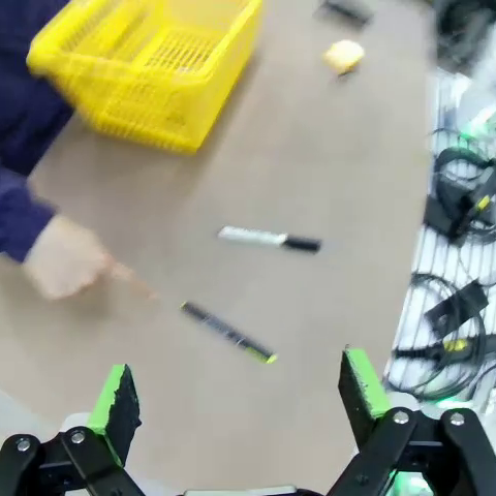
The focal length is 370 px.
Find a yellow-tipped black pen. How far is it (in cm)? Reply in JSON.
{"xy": [190, 309], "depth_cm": 47.3}
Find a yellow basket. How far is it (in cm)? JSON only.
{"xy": [149, 69], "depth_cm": 37.0}
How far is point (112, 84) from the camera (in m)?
0.420
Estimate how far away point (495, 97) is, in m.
0.639
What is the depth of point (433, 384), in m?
0.536
